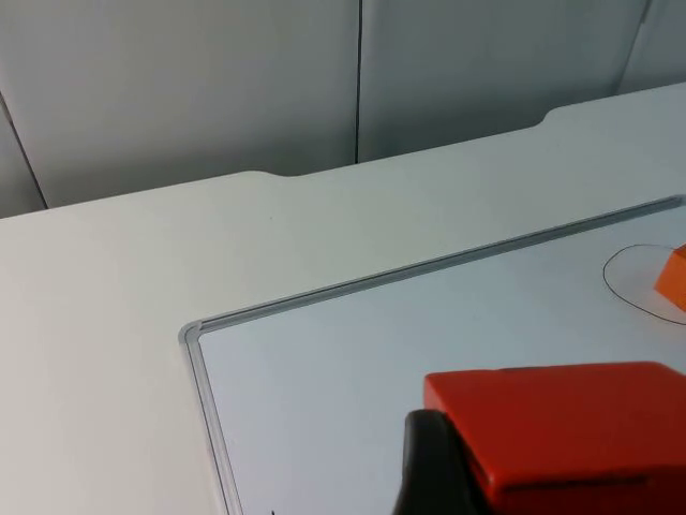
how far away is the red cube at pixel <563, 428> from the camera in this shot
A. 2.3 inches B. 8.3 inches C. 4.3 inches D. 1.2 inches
C
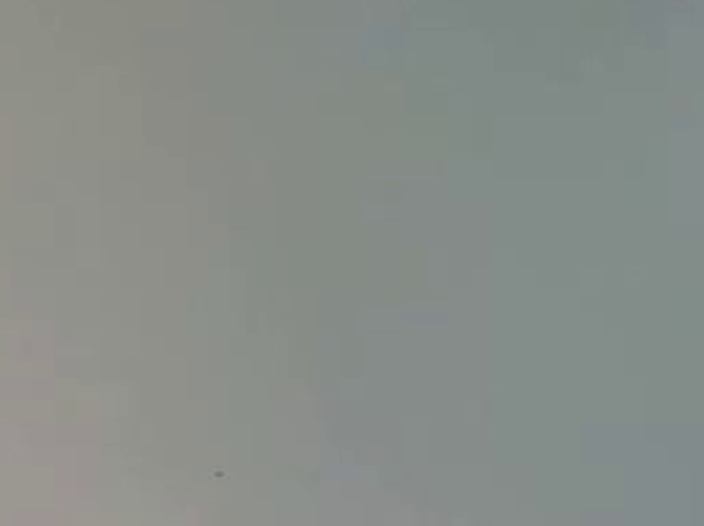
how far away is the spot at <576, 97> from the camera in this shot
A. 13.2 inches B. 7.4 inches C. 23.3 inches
C
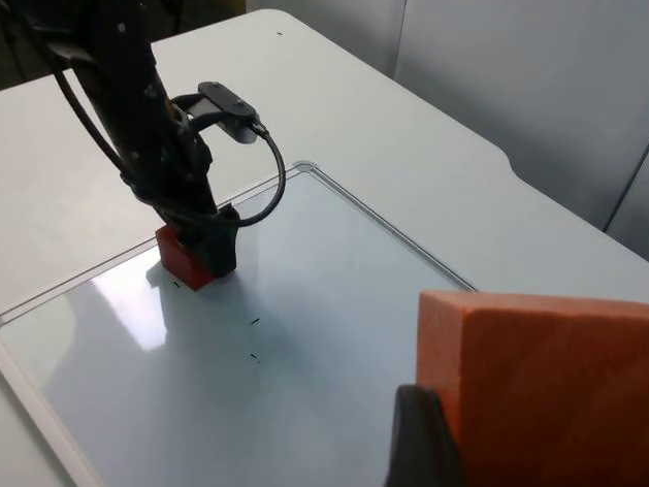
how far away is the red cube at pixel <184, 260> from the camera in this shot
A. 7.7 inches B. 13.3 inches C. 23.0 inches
C
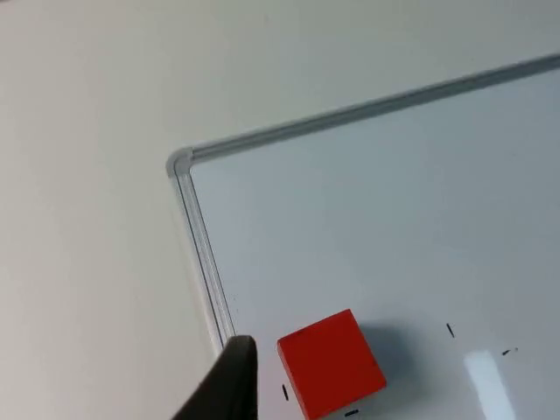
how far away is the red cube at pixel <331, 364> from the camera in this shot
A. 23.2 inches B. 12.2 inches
B
